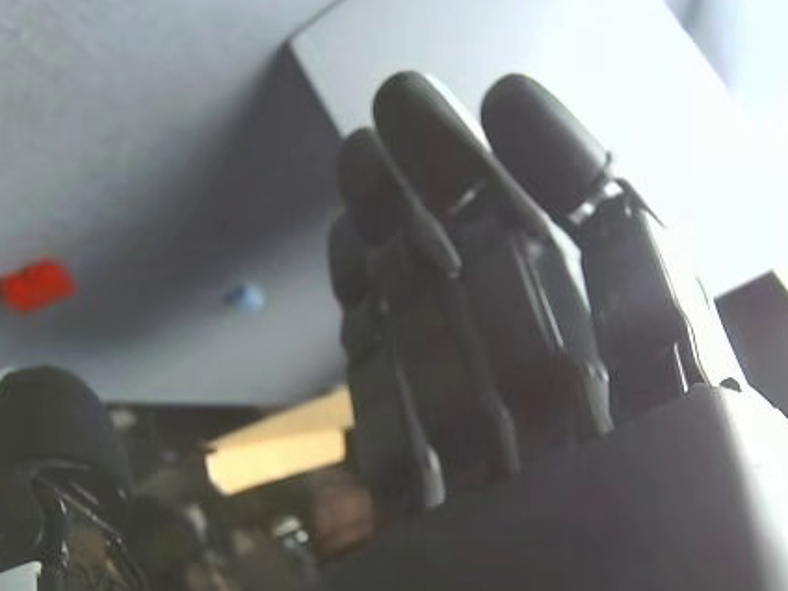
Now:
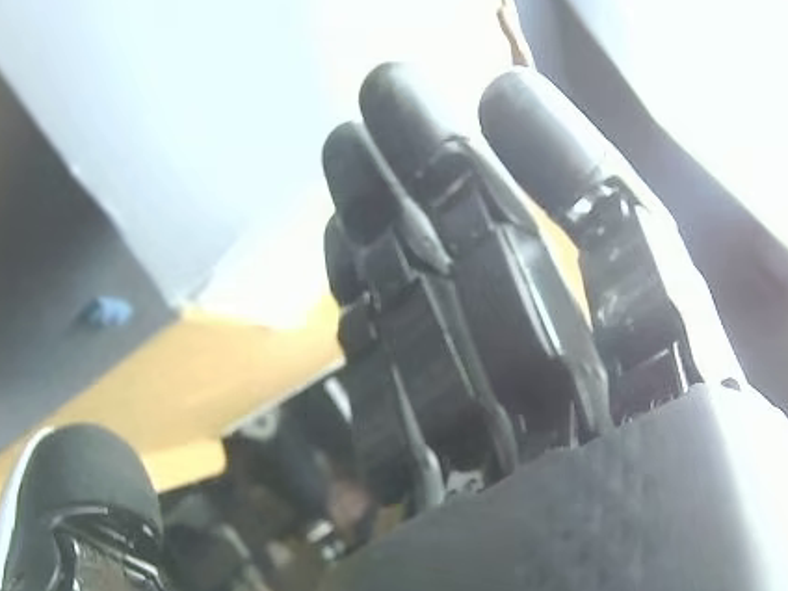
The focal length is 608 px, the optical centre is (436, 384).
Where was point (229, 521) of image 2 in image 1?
[198, 499]
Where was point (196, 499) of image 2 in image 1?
[171, 472]
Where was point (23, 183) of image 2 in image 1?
[251, 187]
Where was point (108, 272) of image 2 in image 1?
[265, 266]
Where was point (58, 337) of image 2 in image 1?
[201, 313]
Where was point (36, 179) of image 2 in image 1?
[261, 186]
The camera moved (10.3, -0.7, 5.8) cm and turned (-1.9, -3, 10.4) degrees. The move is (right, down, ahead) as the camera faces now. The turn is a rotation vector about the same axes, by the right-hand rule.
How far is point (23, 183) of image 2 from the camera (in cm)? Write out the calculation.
Match in image 1: (251, 187)
Lens distortion: small
With the camera's turn undone = (251, 187) rotated by (1.9, 3, -10.4) degrees = (249, 202)
Parallax in x = 249 − 23 = 226 px
Pixels from centre = 249 − 436 = -187 px
Depth = (focal length × move right − pixels from centre × move ahead) ÷ parallax = (608 × 10.3 − (-187) × 5.8) ÷ 226 = (6262.4 − (-1084.6)) ÷ 226 = 7347 ÷ 226 = 32.5 cm
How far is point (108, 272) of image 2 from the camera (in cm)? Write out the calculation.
Match in image 1: (265, 266)
Lens distortion: small
With the camera's turn undone = (265, 266) rotated by (1.9, 3, -10.4) degrees = (278, 277)
Parallax in x = 278 − 108 = 170 px
Pixels from centre = 278 − 436 = -158 px
Depth = (focal length × move right − pixels from centre × move ahead) ÷ parallax = (608 × 10.3 − (-158) × 5.8) ÷ 170 = (6262.4 − (-916.4)) ÷ 170 = 7178.8 ÷ 170 = 42.2 cm
